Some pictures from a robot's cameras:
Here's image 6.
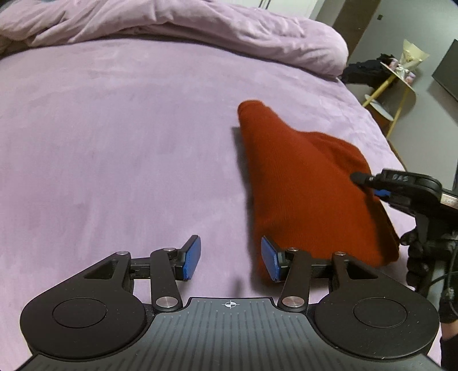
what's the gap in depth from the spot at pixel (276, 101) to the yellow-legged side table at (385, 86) ~939mm
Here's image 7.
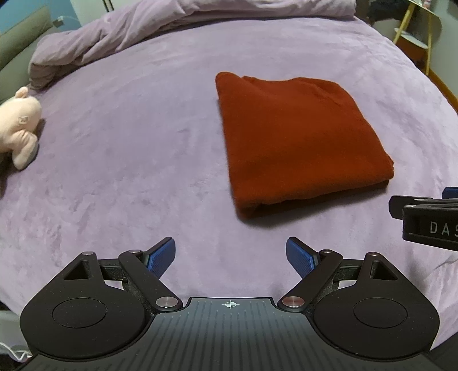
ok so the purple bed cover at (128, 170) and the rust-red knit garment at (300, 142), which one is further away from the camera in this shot The purple bed cover
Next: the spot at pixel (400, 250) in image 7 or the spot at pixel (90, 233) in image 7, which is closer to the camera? The spot at pixel (400, 250) in image 7
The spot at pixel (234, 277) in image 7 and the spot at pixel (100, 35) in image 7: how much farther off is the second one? ~389mm
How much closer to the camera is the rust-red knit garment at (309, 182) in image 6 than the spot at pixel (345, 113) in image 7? 53mm
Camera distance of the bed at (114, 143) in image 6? ~255mm
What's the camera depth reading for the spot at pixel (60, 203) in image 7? ~310mm
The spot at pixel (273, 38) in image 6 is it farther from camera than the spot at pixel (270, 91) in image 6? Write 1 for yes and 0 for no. 1
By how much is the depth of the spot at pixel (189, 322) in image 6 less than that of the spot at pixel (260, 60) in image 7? 383mm
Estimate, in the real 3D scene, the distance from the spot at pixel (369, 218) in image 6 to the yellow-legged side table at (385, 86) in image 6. ~1919mm
